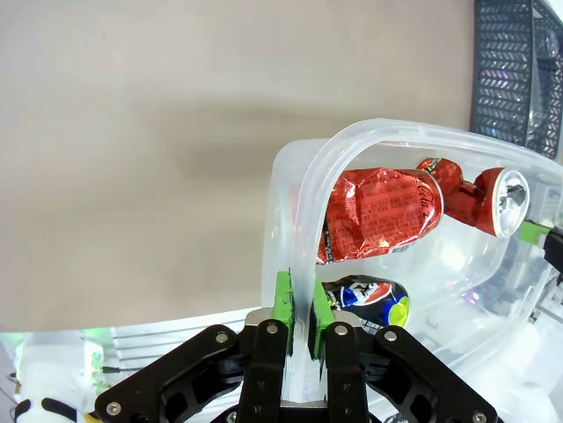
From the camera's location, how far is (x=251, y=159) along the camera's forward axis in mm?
354

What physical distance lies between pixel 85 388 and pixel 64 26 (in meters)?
0.51

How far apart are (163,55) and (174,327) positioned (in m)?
0.47

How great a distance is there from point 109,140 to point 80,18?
0.431ft

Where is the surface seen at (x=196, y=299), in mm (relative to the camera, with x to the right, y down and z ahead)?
(-108, 106, 389)

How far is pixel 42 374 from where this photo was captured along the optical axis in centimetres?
34.1

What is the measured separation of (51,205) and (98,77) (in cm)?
14.0

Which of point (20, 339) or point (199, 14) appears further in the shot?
point (20, 339)

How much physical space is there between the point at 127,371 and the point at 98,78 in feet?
1.74

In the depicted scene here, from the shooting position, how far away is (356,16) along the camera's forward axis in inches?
13.33

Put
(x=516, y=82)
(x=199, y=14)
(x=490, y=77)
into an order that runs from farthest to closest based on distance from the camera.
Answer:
(x=490, y=77) > (x=516, y=82) > (x=199, y=14)

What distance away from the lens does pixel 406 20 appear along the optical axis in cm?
36.8

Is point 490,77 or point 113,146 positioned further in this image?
point 490,77

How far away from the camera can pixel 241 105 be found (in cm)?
32.7

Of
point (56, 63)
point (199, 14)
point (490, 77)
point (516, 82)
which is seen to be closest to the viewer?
point (56, 63)

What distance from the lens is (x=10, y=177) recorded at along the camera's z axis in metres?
0.24

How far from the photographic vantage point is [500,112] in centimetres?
42.2

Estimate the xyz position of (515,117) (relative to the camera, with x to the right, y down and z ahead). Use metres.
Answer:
(0.375, -0.158, 0.396)

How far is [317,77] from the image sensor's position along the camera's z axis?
35.0 centimetres

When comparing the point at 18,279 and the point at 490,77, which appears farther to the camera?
the point at 490,77

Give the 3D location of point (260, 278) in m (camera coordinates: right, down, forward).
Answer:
(-0.027, 0.083, 0.419)

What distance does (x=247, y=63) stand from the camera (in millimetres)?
311

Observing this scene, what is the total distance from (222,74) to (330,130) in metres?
0.15
